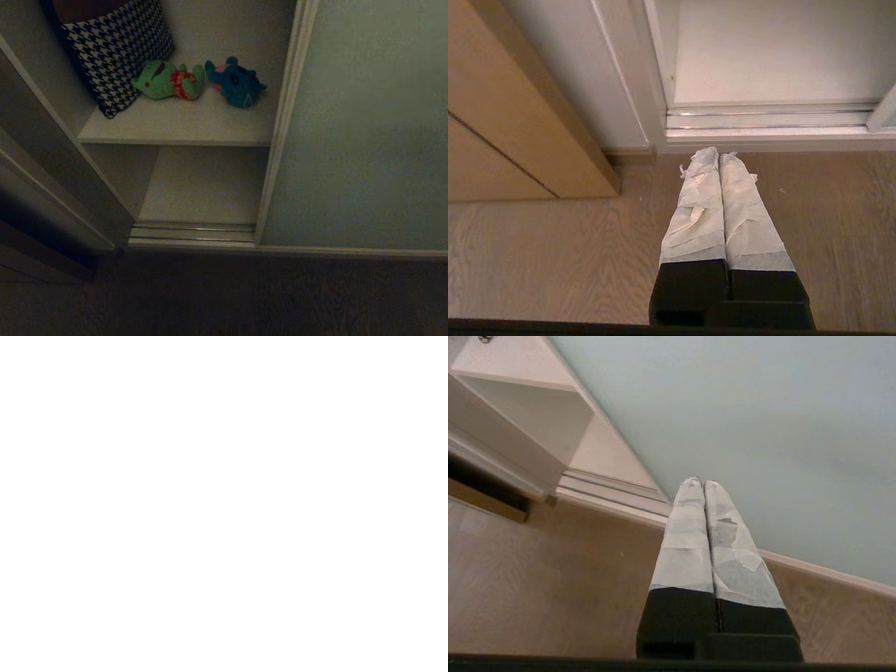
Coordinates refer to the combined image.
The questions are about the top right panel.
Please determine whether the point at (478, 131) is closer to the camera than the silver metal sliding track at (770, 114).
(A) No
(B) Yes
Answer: (B)
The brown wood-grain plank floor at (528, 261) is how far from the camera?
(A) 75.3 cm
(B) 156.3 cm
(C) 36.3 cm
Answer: (A)
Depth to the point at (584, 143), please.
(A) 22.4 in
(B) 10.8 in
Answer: (A)
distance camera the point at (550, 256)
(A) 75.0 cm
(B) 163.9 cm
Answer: (A)
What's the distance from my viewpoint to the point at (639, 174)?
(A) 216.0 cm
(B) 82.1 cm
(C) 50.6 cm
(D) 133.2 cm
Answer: (B)
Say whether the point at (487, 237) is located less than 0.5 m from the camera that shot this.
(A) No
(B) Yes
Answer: (A)
